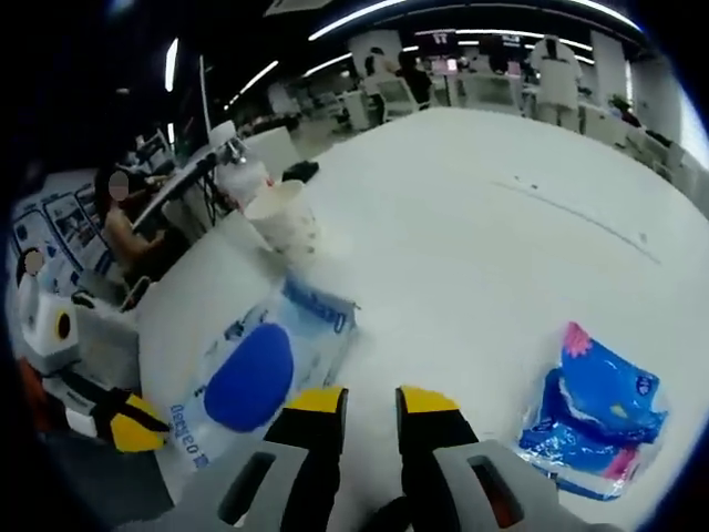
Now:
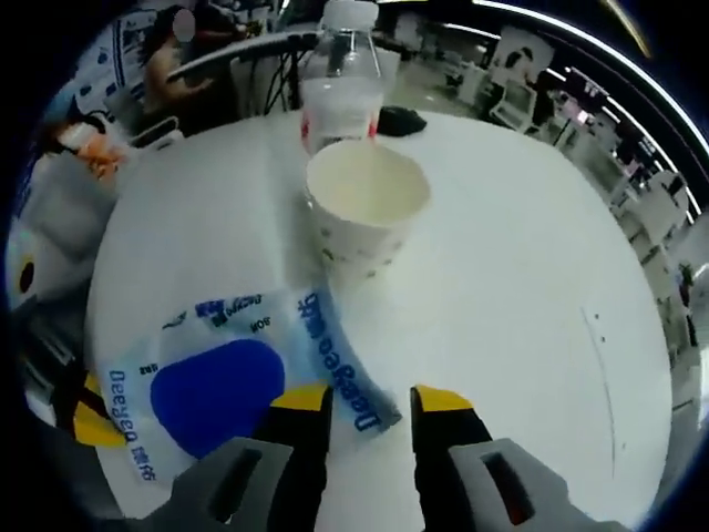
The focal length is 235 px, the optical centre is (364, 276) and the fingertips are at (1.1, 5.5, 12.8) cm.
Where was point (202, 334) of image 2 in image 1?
[230, 345]
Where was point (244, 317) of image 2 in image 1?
[252, 318]
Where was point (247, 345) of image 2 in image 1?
[259, 328]
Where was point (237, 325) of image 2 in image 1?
[250, 325]
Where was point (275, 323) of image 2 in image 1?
[272, 308]
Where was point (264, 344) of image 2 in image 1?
[269, 322]
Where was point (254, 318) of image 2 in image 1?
[258, 315]
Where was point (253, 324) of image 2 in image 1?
[259, 318]
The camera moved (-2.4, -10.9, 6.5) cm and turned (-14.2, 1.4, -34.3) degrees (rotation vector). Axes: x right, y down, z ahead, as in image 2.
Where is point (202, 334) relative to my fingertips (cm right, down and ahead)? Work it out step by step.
Same point in image 1: (230, 345)
Lens distortion: too large to triangulate
Estimated depth ≈ 13.4 cm
Right of the camera ≈ -11.6 cm
Down from the camera ≈ 4.1 cm
Offset = (right, down, depth) - fingertips = (-11.6, 4.1, 13.4) - (1.1, 5.5, 12.8) = (-12.7, -1.4, 0.6) cm
Would the fingertips close on that exact spot? no
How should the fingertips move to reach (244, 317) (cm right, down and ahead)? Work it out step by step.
Same point in image 1: (252, 318)
Lens distortion: small
With the camera's turn undone = (252, 318) rotated by (14.2, -1.4, 34.3) degrees = (256, 188)
Parallax in y = 188 - 317 = -129 px
Pixels from centre = 188 - 276 = -88 px
Depth = (focal length × move down - pixels from centre × move ahead) / parallax = (235 × (-10.9) - (-88) × 6.5) / (-129) = (-2561.5 - (-572)) / (-129) = -1989.5 / (-129) = 15.4 cm
Right of the camera ≈ -8.8 cm
Down from the camera ≈ 3.0 cm
Offset = (right, down, depth) - fingertips = (-8.8, 3.0, 15.4) - (1.1, 5.5, 12.8) = (-9.9, -2.5, 2.6) cm
Would the fingertips close on that exact spot? no
